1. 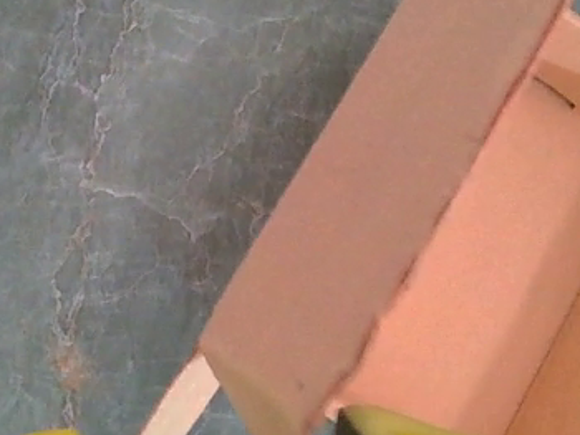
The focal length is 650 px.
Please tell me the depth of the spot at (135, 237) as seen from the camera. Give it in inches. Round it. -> Maybe 9 in.
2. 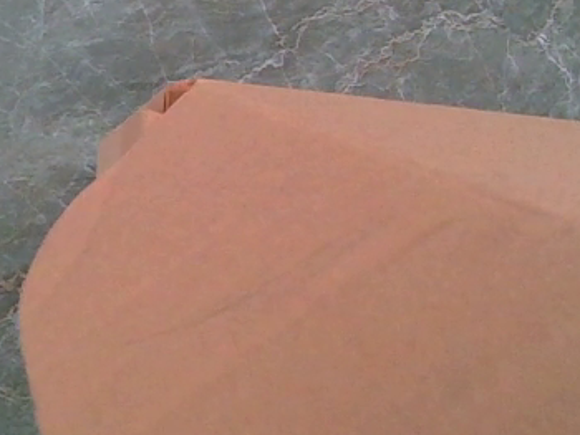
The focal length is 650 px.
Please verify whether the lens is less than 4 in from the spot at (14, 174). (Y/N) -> N
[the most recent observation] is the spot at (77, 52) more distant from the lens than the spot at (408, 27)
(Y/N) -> N
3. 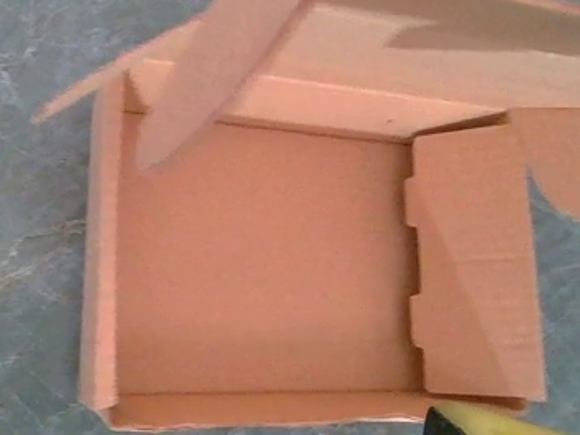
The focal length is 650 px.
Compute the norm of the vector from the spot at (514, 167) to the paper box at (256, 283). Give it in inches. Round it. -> About 4 in apart.
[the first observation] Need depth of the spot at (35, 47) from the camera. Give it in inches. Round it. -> 9 in or so.
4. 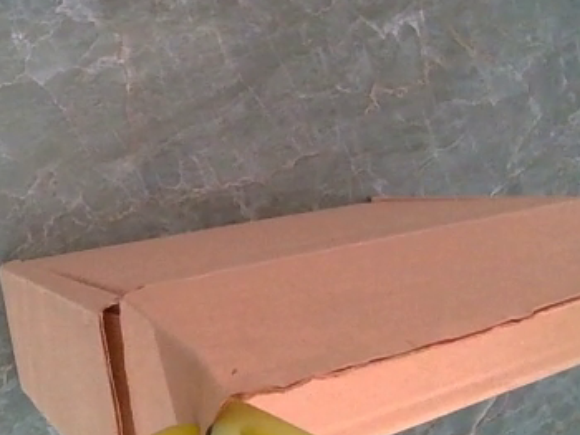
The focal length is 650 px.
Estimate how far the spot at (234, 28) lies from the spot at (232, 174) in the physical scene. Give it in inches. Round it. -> Looks like 2 in.
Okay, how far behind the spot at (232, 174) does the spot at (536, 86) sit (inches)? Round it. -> It's 4 in farther away.
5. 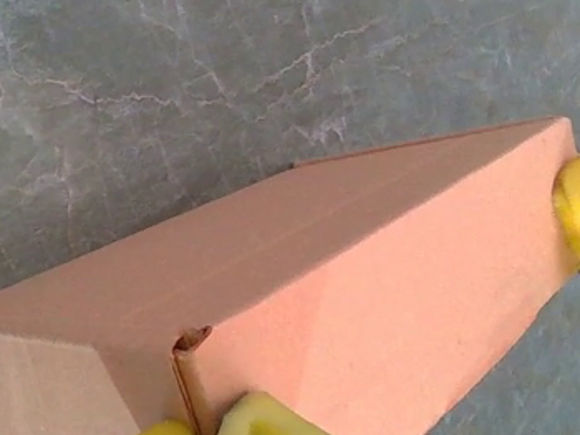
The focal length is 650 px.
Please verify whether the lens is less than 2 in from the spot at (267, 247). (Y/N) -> N
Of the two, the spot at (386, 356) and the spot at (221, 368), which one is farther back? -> The spot at (386, 356) is the more distant one.
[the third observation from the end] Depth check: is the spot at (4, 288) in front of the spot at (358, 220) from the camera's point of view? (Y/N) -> Y
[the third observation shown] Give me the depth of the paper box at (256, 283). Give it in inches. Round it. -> I'd say 9 in.
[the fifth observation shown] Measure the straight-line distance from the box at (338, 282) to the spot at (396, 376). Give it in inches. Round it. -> Straight line: 1 in.
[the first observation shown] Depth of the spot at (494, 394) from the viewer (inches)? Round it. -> Its depth is about 9 in.
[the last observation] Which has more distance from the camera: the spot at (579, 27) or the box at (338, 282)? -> The spot at (579, 27) is further away.
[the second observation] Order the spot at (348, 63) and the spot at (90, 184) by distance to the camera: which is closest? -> Closer: the spot at (90, 184)
